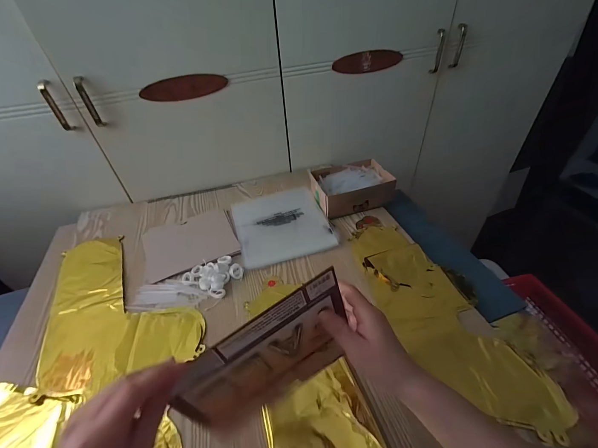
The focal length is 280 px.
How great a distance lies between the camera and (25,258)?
3.027 ft

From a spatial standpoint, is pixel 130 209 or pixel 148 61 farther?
pixel 148 61

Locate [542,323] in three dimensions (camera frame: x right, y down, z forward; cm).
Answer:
(73.6, 30.1, 84.6)

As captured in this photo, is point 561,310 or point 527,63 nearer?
point 561,310

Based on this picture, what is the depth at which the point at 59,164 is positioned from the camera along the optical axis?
0.978 metres

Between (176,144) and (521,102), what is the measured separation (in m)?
1.271

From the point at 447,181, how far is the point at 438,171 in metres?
0.068

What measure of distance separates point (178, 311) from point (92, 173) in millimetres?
855

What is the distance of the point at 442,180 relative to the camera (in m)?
1.449

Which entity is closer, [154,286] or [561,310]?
[154,286]

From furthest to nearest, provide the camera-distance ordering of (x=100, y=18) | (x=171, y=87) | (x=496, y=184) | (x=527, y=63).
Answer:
1. (x=496, y=184)
2. (x=527, y=63)
3. (x=100, y=18)
4. (x=171, y=87)

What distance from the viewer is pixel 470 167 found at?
1.335 metres

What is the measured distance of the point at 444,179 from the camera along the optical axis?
1442mm

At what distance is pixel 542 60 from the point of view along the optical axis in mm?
983

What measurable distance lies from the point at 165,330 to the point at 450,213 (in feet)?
4.723

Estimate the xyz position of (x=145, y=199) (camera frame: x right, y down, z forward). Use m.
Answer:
(-0.438, -0.070, 0.798)

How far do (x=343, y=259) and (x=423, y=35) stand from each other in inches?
25.67

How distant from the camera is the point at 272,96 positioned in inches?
28.28

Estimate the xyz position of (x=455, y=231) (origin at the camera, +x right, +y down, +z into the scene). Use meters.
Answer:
(0.819, 0.037, 1.467)

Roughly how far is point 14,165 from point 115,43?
19.58 inches

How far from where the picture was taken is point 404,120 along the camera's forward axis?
0.910 meters

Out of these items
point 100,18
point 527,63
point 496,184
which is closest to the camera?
point 100,18

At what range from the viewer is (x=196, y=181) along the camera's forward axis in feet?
2.638
